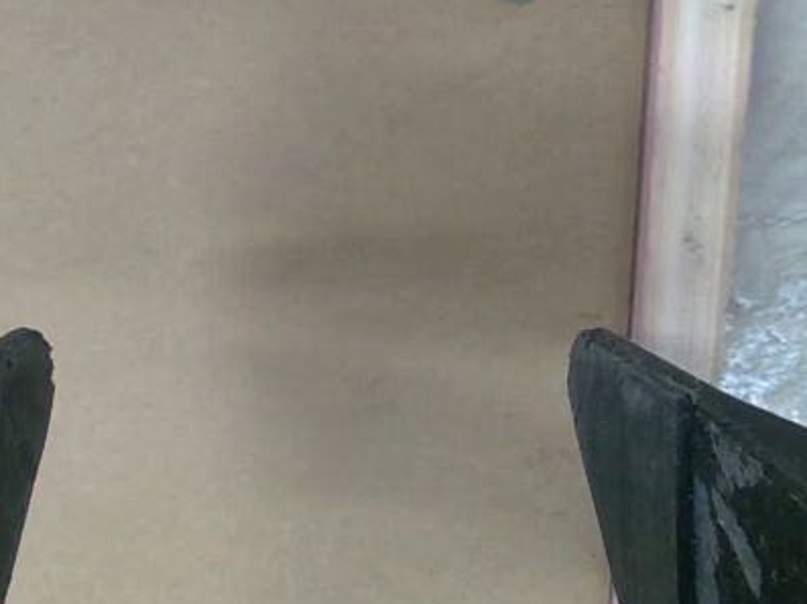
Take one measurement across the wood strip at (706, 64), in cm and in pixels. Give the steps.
Real span ≈ 1.8 cm
Endpoints: (650, 61), (748, 67)
Span in pixels = sqrt((748 - 650)^2 + (67 - 61)^2) = 98 px
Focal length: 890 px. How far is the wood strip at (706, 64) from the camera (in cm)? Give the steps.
Depth = focal length * real span / span in pixels = 890 * 1.8 / 98 = 16.3 cm
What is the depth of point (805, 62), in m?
0.17
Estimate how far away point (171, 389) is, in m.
0.21
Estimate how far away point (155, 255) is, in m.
0.20
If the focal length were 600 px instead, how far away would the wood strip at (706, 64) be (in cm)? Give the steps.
Depth = focal length * real span / span in pixels = 600 * 1.8 / 98 = 11.0 cm
